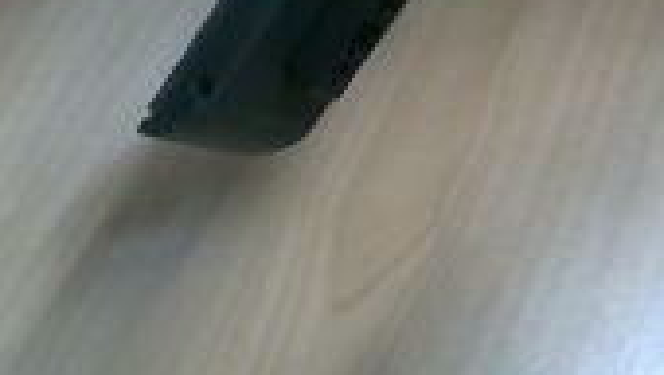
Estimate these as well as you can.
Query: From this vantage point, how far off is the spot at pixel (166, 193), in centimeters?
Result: Looks like 20 cm.
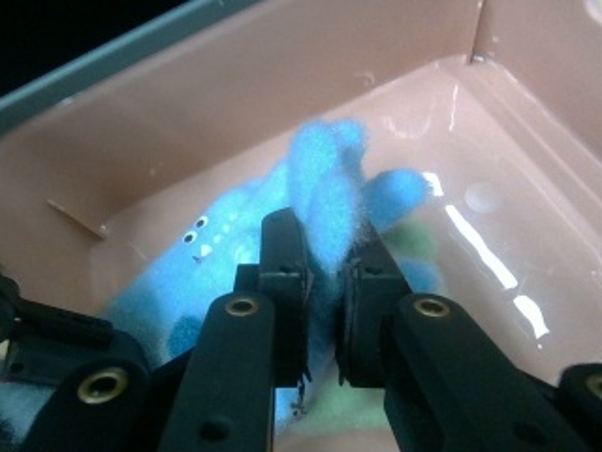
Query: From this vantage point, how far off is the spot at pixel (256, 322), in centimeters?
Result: Looks like 7 cm.
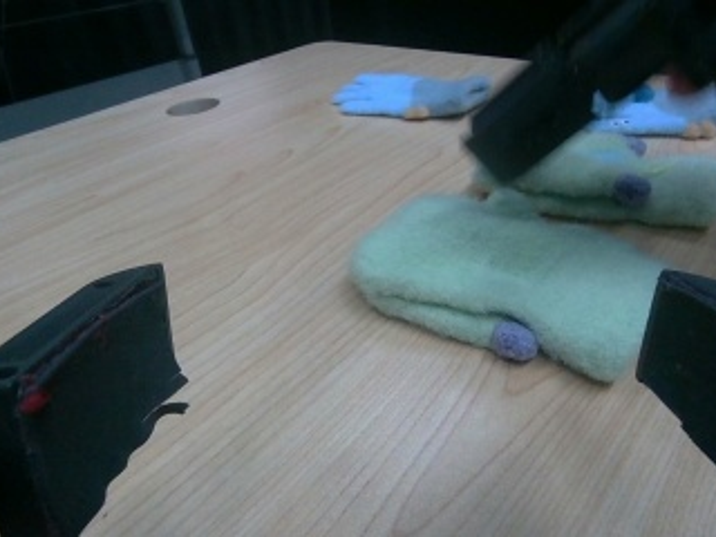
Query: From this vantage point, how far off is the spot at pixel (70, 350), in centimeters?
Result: Looks like 7 cm.
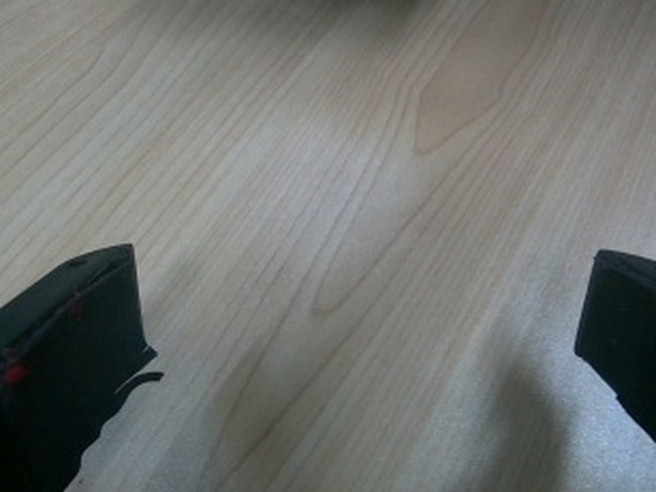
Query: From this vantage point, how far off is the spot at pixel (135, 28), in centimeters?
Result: Looks like 18 cm.
